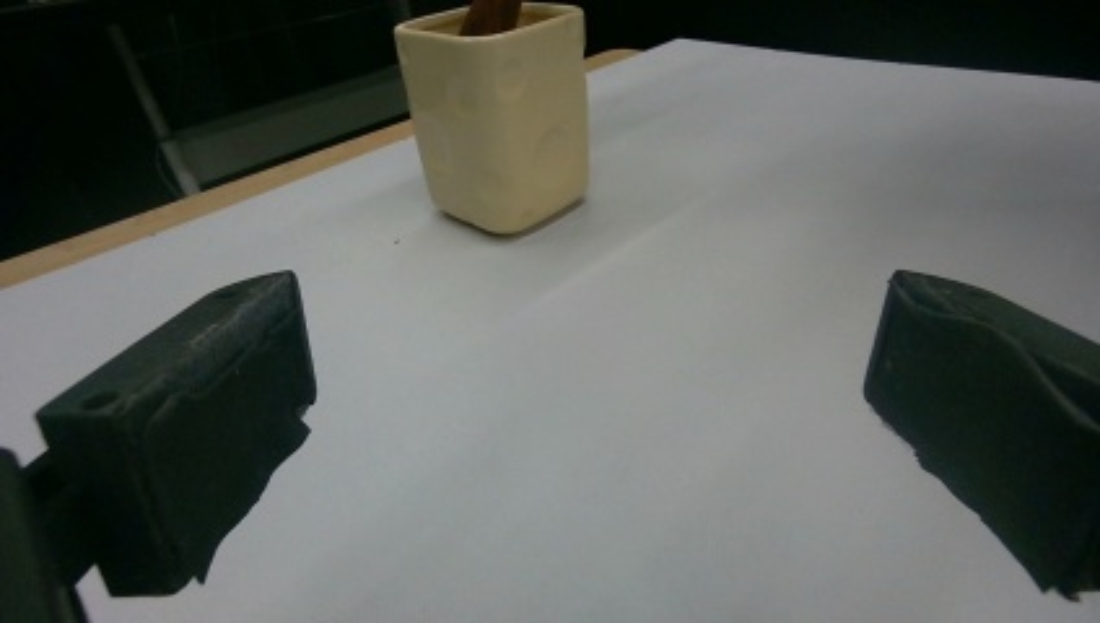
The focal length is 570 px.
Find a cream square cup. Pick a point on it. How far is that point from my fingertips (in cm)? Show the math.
Where the fingertips would meet: at (575, 287), depth ~ 10.8 cm
Cream square cup: at (499, 115), depth ~ 28.1 cm
Forward = object depth - fingertip depth = 28.1 - 10.8 = 17.3 cm
Right of the fingertips ~ -3.0 cm
Down from the fingertips ~ -9.3 cm
Straight-line distance = sqrt(forward**2 + right**2 + down**2) = sqrt(17.3**2 + (-3.0)**2 + (-9.3)**2) = 19.9 cm
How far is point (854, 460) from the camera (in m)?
0.195
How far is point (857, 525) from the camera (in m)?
0.175
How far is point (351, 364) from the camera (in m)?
0.252
